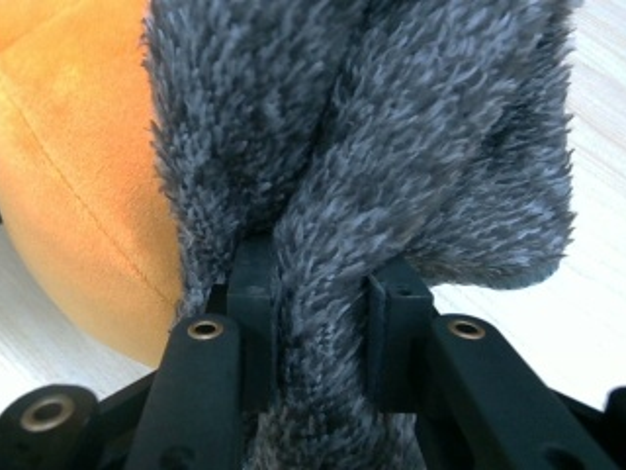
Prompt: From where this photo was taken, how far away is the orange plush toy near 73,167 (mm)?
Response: Somewhere near 114 mm.

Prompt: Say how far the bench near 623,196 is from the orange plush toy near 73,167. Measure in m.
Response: Approximately 0.257 m.

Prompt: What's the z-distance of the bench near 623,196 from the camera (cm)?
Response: Around 23.5 cm.

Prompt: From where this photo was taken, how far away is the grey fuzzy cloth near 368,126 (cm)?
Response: Looks like 7.8 cm.

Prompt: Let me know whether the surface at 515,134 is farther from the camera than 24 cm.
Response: no

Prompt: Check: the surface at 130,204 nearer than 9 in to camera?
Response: yes

